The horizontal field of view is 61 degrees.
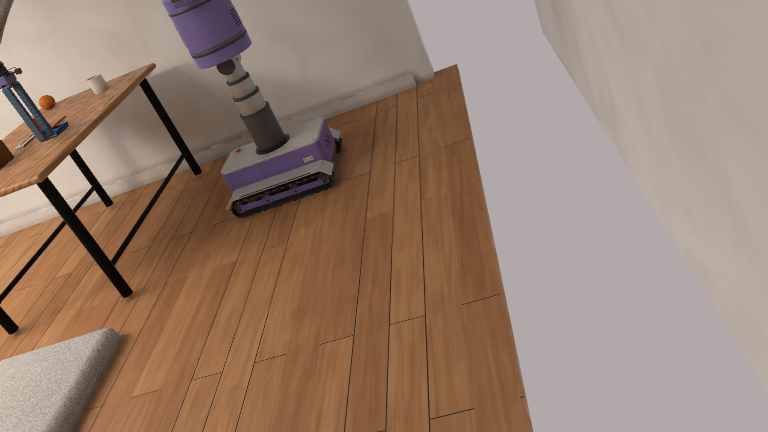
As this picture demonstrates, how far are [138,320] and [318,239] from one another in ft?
2.909

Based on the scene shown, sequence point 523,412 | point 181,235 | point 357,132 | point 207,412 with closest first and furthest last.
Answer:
point 523,412, point 207,412, point 181,235, point 357,132

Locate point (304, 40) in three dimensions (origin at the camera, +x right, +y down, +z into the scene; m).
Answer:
(-0.482, -1.064, 3.923)

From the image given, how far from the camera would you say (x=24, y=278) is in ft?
12.646

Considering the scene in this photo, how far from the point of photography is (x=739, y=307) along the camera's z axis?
1499 millimetres

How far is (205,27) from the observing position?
2953mm

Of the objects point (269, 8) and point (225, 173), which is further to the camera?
point (269, 8)

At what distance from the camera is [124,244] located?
10.453 feet

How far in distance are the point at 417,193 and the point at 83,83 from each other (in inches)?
98.70

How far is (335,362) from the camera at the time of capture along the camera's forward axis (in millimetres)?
2152

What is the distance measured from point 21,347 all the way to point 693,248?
9.762ft

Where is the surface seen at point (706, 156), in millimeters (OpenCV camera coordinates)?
(687, -127, 1378)

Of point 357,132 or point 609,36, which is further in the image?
point 357,132

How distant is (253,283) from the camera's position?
2.784 m

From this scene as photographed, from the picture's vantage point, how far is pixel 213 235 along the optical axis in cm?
334.2

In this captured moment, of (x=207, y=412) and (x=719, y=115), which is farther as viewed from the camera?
(x=207, y=412)

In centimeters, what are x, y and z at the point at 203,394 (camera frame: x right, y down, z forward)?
(-63.6, 62.9, 228.0)

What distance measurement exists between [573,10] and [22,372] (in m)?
2.702

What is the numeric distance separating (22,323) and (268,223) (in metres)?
1.400

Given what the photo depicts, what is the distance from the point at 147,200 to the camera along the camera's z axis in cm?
416.4

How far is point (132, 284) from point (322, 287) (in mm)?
1217

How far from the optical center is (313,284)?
2.597m

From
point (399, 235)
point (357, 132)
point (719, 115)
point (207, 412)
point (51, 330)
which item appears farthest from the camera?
point (357, 132)
